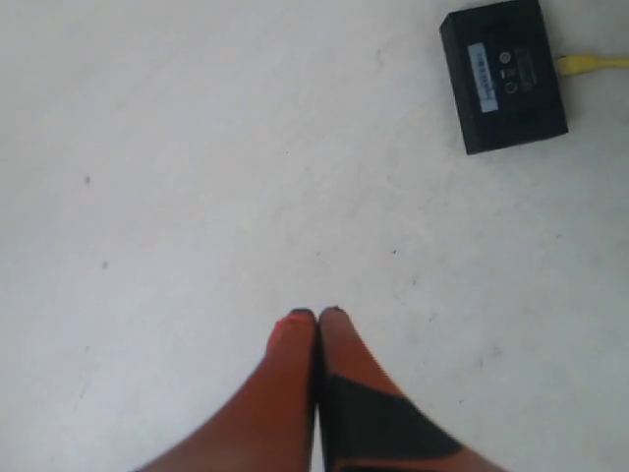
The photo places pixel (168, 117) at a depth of 0.30 meters.
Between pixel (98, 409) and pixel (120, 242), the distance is 0.11 meters.
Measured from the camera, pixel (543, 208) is 0.30 meters away.
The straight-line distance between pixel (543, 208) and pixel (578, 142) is 0.05 meters.
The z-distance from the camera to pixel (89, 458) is 0.31 meters.
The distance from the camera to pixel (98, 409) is 0.31 meters.
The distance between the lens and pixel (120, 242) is 0.30 meters.
